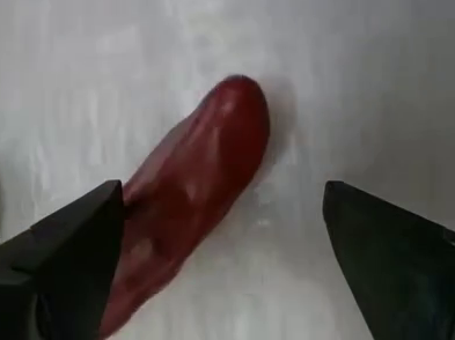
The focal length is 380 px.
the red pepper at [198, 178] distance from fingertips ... 10 mm.
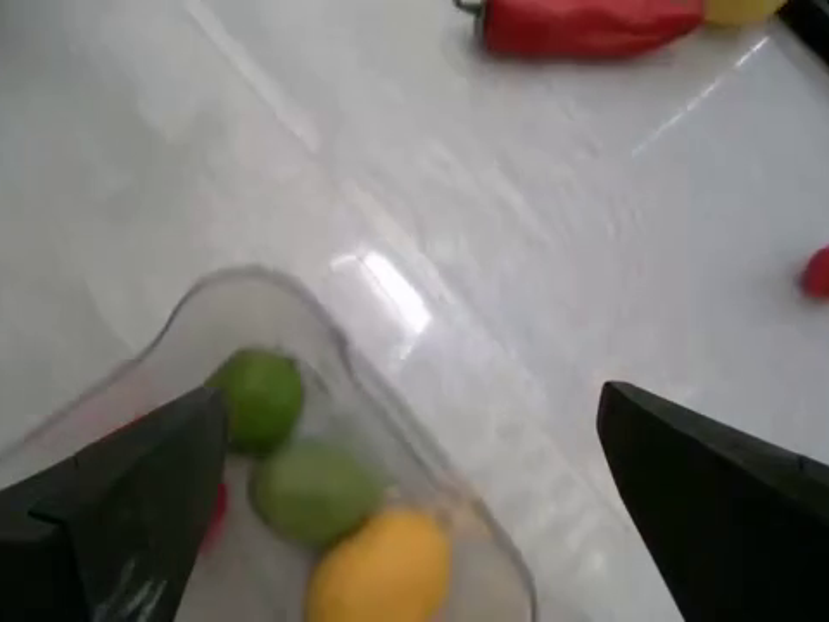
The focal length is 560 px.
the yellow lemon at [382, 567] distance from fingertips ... 149 mm.
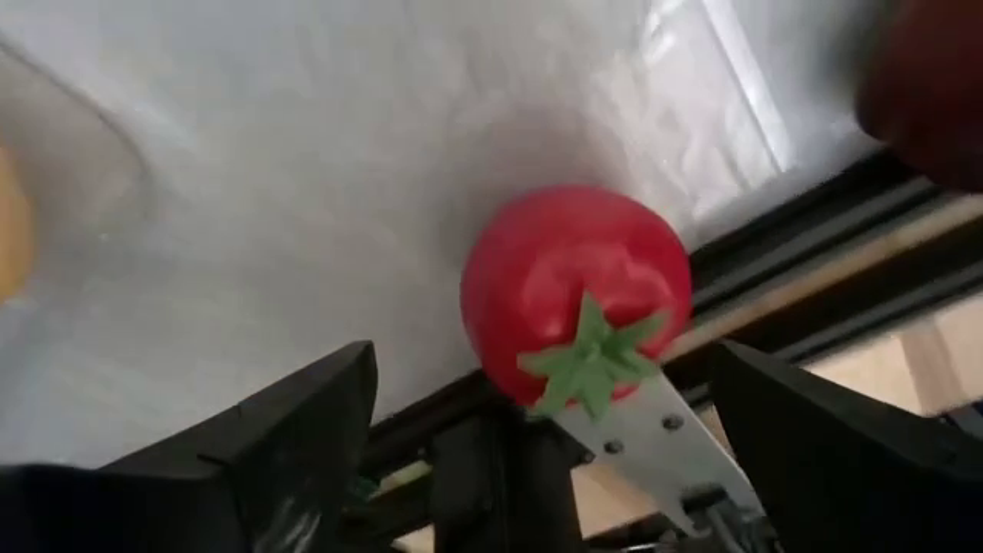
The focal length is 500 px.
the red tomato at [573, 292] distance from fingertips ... 30 mm.
